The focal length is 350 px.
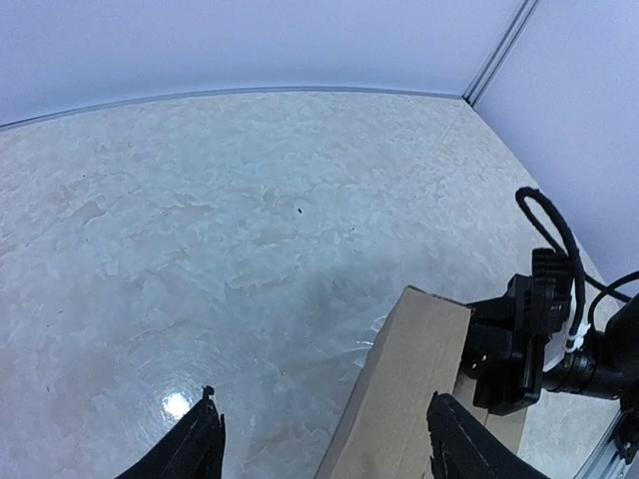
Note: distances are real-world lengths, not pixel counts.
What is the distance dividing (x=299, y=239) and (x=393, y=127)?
31.1 cm

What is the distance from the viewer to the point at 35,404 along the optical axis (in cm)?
20.7

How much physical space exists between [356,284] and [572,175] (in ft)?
1.939

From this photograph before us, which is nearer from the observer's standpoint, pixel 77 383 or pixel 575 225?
pixel 77 383

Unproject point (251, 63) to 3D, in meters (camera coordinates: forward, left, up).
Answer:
(0.514, 0.112, 0.286)

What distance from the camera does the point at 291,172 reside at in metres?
0.441

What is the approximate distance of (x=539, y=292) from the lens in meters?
0.162

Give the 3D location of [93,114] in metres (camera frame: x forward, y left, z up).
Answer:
(0.407, 0.323, 0.179)

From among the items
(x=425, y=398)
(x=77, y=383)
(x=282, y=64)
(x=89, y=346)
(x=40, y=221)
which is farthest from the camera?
(x=282, y=64)

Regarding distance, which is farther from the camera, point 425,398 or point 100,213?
point 100,213

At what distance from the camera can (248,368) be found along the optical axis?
0.952 feet

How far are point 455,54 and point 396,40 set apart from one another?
180 millimetres

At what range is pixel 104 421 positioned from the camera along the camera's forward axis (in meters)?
0.224

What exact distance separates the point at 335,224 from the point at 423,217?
13.2 cm

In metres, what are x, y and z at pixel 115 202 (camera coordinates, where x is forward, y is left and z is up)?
(0.343, 0.226, 0.042)

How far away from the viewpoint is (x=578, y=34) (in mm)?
506

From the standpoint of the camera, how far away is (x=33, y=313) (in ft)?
0.816

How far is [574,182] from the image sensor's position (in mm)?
616

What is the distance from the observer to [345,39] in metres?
0.542

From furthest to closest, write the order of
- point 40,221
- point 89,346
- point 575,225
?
point 575,225, point 40,221, point 89,346

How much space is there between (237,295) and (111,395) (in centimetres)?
15.1

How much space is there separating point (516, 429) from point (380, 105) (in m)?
0.555

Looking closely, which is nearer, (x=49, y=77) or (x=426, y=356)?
(x=426, y=356)
